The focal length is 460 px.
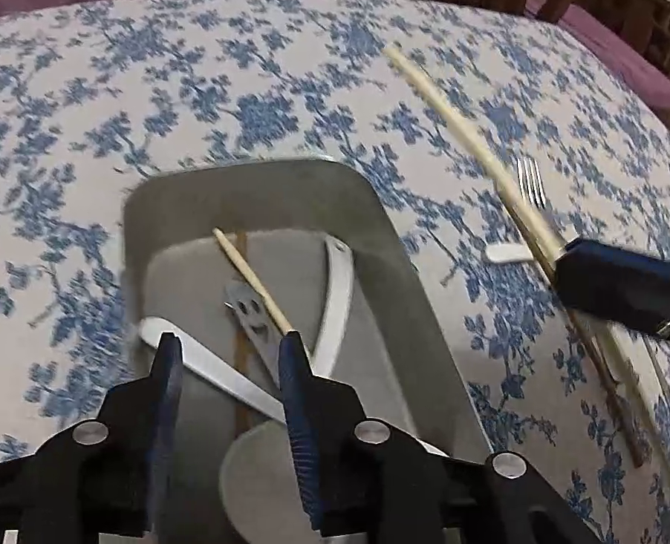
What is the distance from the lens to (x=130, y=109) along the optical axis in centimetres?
31.0

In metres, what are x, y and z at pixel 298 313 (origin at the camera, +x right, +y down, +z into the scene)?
(-0.018, 0.022, 0.236)

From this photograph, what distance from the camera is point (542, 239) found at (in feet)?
0.453

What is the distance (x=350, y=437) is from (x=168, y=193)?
0.169m

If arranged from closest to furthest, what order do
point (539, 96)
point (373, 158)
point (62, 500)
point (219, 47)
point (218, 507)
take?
point (62, 500)
point (218, 507)
point (373, 158)
point (219, 47)
point (539, 96)

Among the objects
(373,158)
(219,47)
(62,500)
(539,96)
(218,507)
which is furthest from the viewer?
(539,96)

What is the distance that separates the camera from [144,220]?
0.685ft

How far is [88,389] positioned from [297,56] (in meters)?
0.346

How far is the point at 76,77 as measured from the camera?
32.6 centimetres

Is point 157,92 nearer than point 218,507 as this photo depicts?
No

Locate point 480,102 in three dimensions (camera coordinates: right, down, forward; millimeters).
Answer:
(149, -158, 410)

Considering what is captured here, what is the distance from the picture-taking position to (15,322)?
0.195 meters

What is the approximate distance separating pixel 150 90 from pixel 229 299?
0.212 m

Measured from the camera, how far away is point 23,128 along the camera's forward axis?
278 millimetres

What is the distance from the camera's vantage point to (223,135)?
30.9 cm

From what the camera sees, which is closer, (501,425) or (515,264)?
(501,425)

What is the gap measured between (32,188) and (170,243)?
114mm

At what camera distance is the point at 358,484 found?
0.251 ft

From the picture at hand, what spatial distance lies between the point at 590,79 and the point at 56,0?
95.0 cm

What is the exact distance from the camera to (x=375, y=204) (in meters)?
0.224

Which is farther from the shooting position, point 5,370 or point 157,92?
point 157,92

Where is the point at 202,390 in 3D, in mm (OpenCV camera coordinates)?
(-59, 56, 200)

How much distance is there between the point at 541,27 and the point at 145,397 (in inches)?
30.96
